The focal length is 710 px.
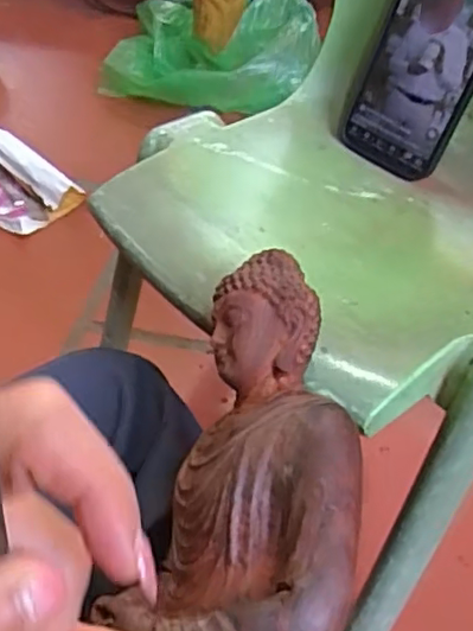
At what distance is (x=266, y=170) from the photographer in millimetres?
523

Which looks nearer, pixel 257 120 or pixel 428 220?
pixel 428 220

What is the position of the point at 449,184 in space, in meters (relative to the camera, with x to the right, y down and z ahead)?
(0.157, -0.096, 0.537)

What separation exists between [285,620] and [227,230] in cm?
26.8

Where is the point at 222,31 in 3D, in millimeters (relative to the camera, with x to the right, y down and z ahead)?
(-23, -426, 1093)

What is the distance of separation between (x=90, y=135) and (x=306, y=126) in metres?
0.598

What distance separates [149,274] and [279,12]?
713 millimetres

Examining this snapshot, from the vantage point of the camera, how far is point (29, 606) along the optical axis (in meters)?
0.147

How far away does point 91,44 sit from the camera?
3.926 ft

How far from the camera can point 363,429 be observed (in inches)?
14.63

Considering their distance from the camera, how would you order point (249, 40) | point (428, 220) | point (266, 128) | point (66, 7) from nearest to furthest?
point (428, 220) < point (266, 128) < point (249, 40) < point (66, 7)

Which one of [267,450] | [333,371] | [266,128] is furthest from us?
[266,128]

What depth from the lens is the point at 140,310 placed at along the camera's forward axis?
758 millimetres

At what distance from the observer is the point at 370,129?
0.549 meters

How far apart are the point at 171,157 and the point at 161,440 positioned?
215mm

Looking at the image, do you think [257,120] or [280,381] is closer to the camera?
[280,381]

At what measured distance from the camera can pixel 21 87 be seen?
1098 millimetres

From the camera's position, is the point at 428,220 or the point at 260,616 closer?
the point at 260,616

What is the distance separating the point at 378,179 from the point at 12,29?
0.977 m

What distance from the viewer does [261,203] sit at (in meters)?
0.489

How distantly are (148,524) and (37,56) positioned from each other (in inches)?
40.72

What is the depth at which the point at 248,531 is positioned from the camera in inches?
11.76

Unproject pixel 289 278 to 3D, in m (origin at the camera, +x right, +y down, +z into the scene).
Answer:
(0.026, -0.018, 0.358)
